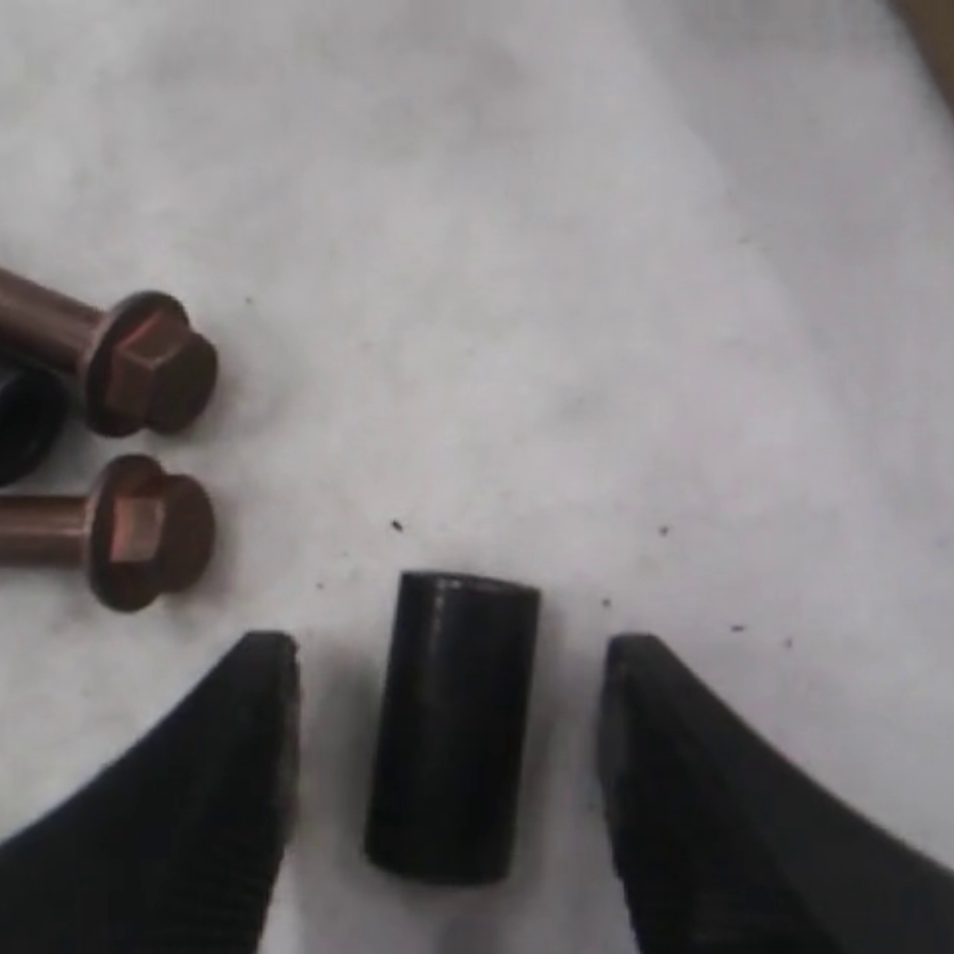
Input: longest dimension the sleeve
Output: 3.7cm
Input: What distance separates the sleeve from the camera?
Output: 12.0cm
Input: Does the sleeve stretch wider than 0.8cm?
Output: yes
